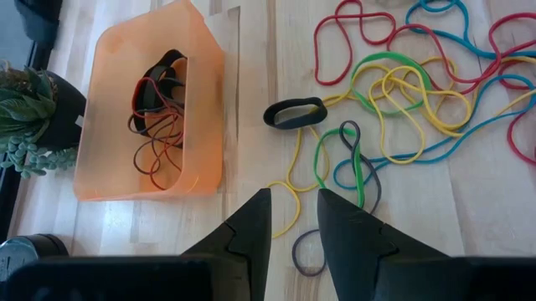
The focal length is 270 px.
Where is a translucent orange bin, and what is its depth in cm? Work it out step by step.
Location: (135, 43)
Edges: (88, 99), (221, 101)
Apparent size = √((221 − 88)² + (101 − 99)²) = 133 px
Actual size ≈ 13.5 cm
Distance = focal length × actual size / apparent size = 270 × 13.5 / 133 = 27.4 cm
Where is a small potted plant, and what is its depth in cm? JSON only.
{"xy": [42, 103], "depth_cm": 29.0}
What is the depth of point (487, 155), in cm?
19.1
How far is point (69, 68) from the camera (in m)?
0.418
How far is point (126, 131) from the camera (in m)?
0.304
